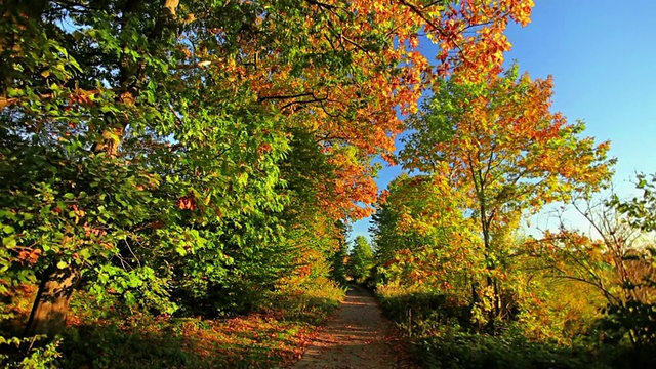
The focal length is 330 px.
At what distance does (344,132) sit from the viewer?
577 inches

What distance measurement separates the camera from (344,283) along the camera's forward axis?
43.6m

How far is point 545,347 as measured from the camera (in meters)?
5.72

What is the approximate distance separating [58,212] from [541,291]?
10.6 meters

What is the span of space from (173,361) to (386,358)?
5.75 meters

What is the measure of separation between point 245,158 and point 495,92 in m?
8.76

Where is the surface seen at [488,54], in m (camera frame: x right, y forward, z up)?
(2.51, 5.11, 2.03)

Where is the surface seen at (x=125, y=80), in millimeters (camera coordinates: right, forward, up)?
(-3172, 5117, 1630)

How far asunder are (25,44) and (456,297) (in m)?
14.3

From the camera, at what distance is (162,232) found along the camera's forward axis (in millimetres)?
4945

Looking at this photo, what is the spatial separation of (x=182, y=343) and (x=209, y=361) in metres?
0.90

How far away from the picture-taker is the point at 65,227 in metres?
3.46

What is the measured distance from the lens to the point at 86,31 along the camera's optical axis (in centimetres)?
350

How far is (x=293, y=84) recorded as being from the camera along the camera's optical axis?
11547mm

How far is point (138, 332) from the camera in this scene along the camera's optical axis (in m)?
6.90

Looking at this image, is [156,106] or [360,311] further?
[360,311]

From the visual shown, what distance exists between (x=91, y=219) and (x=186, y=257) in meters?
4.94

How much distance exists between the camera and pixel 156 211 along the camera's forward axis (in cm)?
450

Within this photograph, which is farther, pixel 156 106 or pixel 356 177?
pixel 356 177

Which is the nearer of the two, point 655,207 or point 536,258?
point 655,207

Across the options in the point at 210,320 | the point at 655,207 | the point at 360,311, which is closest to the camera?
the point at 655,207

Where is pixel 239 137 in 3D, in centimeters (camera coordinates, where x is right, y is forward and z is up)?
(-141, 518, 74)

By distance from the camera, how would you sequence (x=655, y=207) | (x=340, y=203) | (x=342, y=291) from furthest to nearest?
(x=342, y=291) > (x=340, y=203) > (x=655, y=207)
